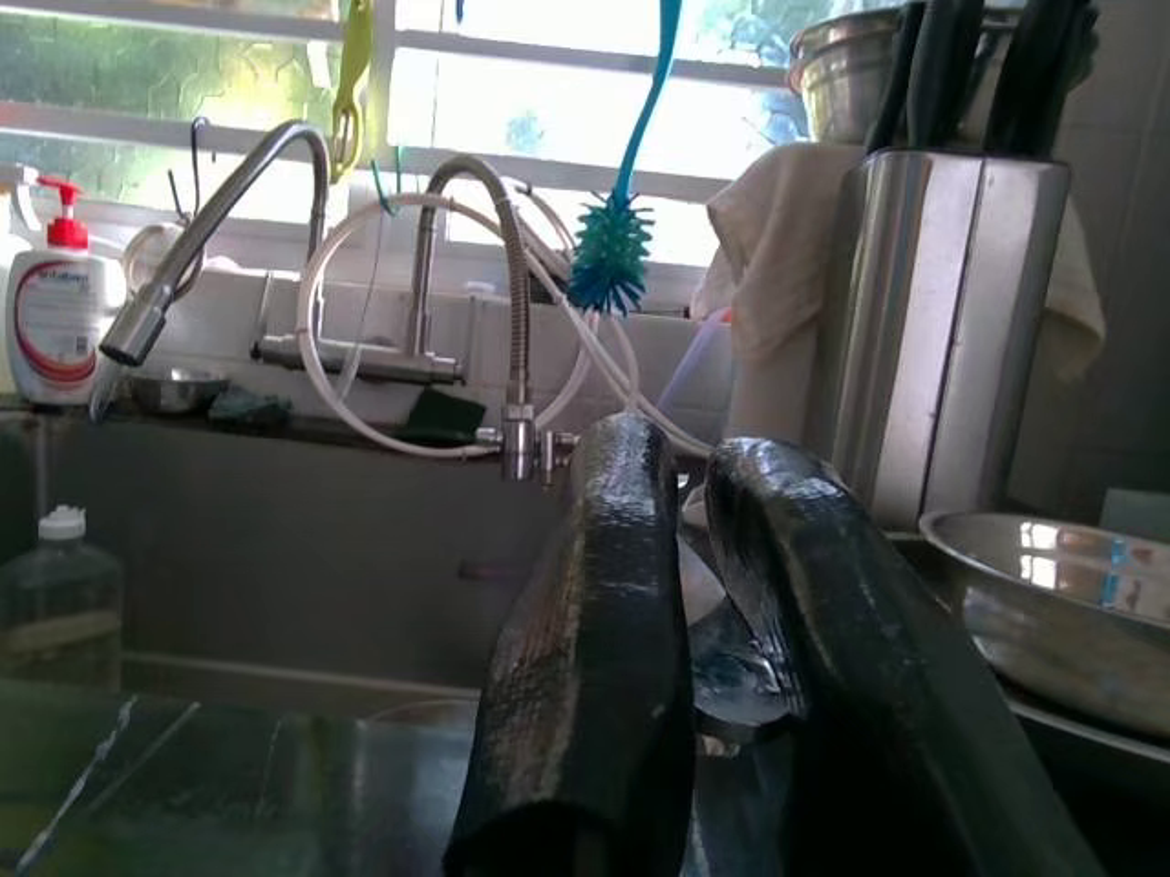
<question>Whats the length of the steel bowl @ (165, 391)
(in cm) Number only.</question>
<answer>7.5</answer>
